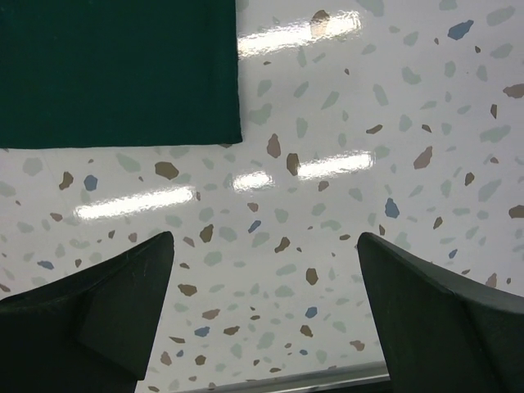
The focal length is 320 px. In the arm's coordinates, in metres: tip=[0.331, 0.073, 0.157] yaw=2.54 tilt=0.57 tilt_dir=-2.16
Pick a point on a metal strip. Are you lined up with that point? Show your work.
Metal strip: at (286, 381)
Where the gripper would land: (267, 171)
Offset right in the image ≈ 0.023 m
Offset up in the image ≈ -0.258 m
Image right, in the arm's axes = (cos(yaw), sin(yaw)) = (cos(2.54), sin(2.54)) = (-0.824, 0.566)
Image up, in the arm's axes = (-sin(yaw), cos(yaw)) = (-0.566, -0.824)
Move = offset right * image right + offset up * image up = 0.023 * (-0.824, 0.566) + (-0.258) * (-0.566, -0.824) = (0.127, 0.226) m
New position = tip + move = (0.331, 0.073) + (0.127, 0.226) = (0.458, 0.299) m
Length of the move = sqrt(0.127^2 + 0.226^2) = 0.259 m
Lined up (within 0.02 m)? 0.259 >= 0.02, so no
